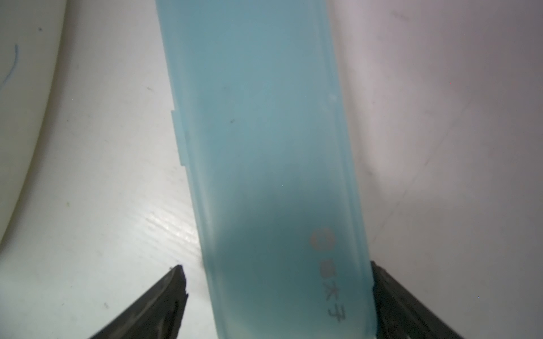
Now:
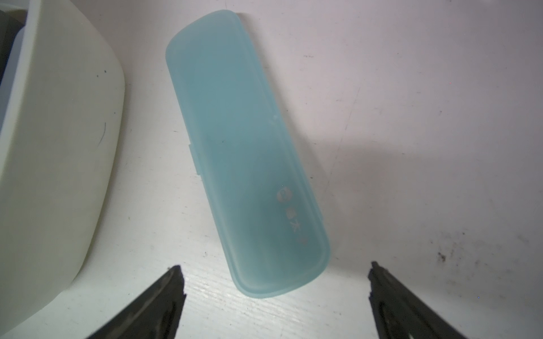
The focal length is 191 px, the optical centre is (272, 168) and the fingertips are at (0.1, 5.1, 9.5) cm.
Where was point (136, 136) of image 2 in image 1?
[86, 79]
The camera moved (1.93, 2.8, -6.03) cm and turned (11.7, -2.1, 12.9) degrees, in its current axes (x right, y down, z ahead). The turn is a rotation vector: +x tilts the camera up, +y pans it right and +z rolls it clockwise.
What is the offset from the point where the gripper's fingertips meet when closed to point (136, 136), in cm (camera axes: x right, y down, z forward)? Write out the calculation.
In image 1: (86, 79)
Lens distortion: small
Without the rotation = (86, 79) rotated by (-11.7, 2.1, -12.9) degrees = (98, 163)
Shift in x = 98 − 136 = -38 px
Pixels from centre = 98 − 272 = -174 px
Depth = (focal length × move right − pixels from centre × move ahead) / shift = (191 × 1.93 − (-174) × (-6.03)) / (-38) = (368.63 − 1049.22) / (-38) = -680.59 / (-38) = 17.9 cm
Right of the camera ≈ -12.8 cm
Down from the camera ≈ -2.8 cm
Offset = (right, down, depth) − fingertips = (-12.8, -2.8, 17.9) − (0.1, 5.1, 9.5) = (-12.9, -7.9, 8.4) cm
Would closing now pinch that exact spot? no
